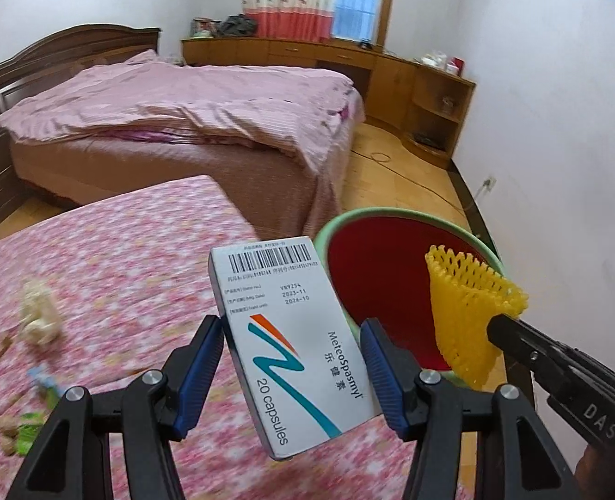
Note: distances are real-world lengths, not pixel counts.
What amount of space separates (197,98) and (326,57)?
2.083 meters

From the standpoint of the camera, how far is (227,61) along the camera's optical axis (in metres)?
2.622

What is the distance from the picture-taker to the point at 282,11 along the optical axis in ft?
7.647

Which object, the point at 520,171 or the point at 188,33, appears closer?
the point at 520,171

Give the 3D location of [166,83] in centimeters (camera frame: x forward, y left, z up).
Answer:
(135.0, 83.9, 101.2)

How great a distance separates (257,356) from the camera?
0.315 feet

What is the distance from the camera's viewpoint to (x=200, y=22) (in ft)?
8.281

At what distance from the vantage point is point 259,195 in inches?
30.79

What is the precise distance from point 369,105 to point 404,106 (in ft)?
1.289

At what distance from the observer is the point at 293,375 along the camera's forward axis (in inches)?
3.78

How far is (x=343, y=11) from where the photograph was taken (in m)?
2.456

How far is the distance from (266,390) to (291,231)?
743 millimetres

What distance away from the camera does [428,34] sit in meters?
2.200

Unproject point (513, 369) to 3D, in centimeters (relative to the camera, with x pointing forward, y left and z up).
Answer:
(77.0, -75.6, -43.5)

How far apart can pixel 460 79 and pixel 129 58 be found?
286.5 centimetres

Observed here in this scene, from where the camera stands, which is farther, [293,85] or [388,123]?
[388,123]

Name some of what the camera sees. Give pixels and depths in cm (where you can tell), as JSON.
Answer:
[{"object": "wide bed", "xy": [187, 127], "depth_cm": 76.7}, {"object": "dark wooden headboard", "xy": [63, 51]}, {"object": "low wooden cabinet", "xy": [298, 51], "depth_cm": 246.3}]

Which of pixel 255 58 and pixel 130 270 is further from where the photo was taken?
pixel 255 58
